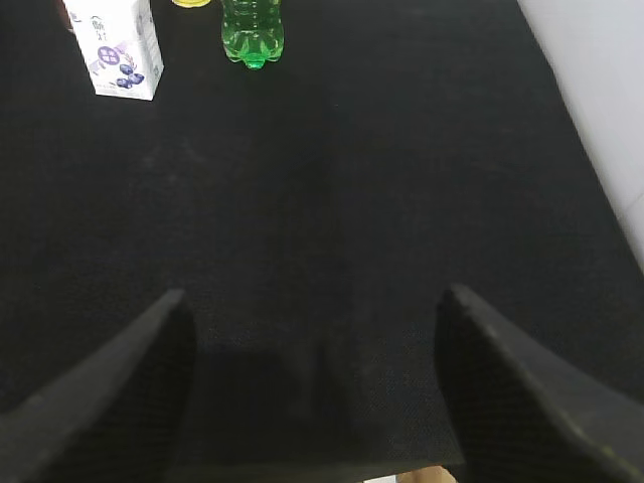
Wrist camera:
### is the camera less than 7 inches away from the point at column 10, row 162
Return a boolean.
False

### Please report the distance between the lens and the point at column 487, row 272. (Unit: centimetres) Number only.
38.0

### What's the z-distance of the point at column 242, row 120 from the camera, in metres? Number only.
0.456

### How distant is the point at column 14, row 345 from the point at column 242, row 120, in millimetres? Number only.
253

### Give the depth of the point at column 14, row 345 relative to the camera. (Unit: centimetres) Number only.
31.7

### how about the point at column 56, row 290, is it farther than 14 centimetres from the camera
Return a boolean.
True

